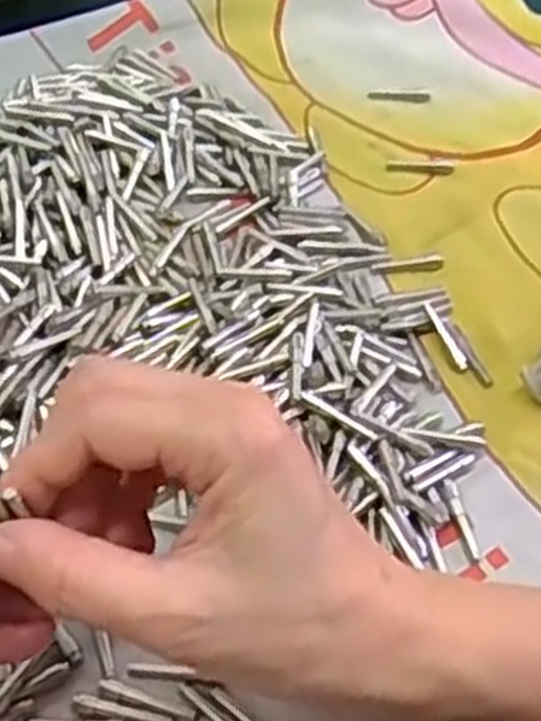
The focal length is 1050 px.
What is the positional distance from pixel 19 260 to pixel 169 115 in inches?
4.16

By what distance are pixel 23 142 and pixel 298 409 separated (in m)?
0.174

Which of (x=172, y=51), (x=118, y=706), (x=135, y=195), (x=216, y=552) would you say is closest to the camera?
(x=216, y=552)

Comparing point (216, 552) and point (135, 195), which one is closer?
point (216, 552)

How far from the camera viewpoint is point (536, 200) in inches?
17.32

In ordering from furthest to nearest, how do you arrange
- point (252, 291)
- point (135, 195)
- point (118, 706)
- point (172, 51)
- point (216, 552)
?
point (172, 51) > point (135, 195) > point (252, 291) > point (118, 706) > point (216, 552)

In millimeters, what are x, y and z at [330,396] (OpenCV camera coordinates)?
(21, 12, 362)

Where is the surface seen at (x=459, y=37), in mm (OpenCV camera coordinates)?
(92, -158, 507)

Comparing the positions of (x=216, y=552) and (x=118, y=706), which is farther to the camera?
(x=118, y=706)

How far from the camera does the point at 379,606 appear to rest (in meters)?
0.256

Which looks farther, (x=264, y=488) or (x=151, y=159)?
(x=151, y=159)

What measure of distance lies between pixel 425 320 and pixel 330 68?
0.161m

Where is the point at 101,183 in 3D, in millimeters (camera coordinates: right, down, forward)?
(-70, -73, 429)

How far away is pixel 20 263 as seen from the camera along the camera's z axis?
1.287 ft

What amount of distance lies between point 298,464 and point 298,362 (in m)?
0.119

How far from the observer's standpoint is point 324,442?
35.2 cm

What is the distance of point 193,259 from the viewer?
1.343 ft

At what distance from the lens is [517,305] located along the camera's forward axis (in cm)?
39.7

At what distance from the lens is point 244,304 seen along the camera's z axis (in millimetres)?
385

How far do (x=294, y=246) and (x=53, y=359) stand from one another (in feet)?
0.347

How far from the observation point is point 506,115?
0.473 meters

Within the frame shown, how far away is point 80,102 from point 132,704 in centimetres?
25.9

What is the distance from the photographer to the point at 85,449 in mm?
250
